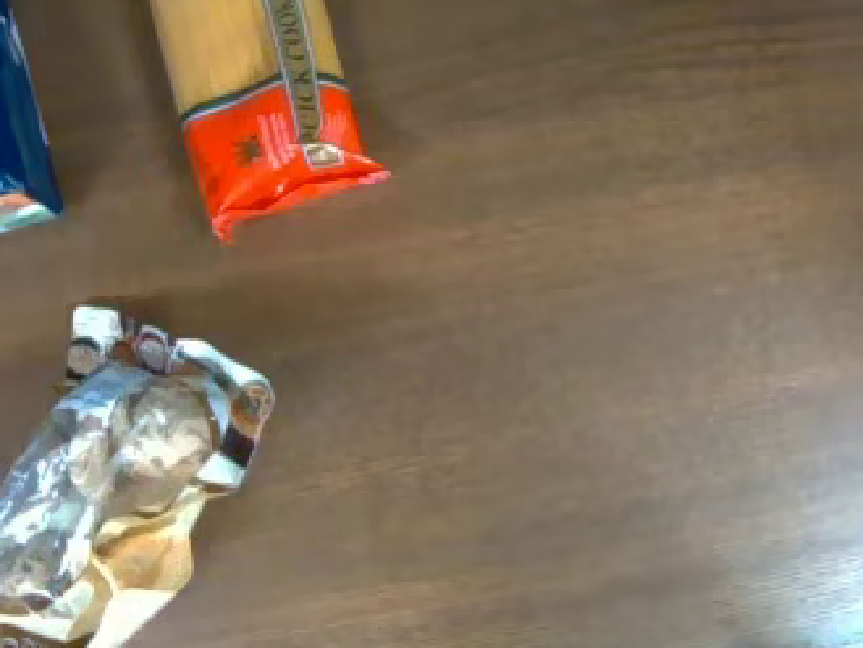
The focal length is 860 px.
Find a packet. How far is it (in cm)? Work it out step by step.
Pixel: (142, 444)
Opposite edges: (2, 485), (186, 581)
Apparent size = sqrt((186 - 2)^2 + (581 - 485)^2) = 208 px
Physical size ≈ 8.9 cm
Distance = focal length * physical size / apparent size = 860 * 8.9 / 208 = 36.8 cm
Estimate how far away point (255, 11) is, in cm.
40.2
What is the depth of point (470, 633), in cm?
42.0
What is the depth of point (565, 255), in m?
0.439
